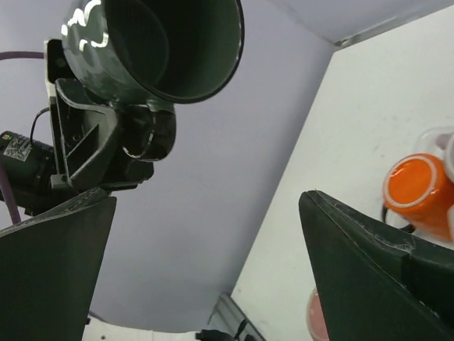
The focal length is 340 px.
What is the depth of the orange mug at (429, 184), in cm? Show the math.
Actual size ≈ 8.1 cm
Opposite edges: (411, 223), (441, 161)
Size in the image = √((441 − 411)² + (223 − 161)²) = 69 px
Depth = focal length × actual size ÷ size in the image = 340 × 8.1 ÷ 69 = 39.9 cm
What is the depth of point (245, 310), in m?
0.770
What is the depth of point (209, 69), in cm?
21.4
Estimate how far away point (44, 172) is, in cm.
32.7
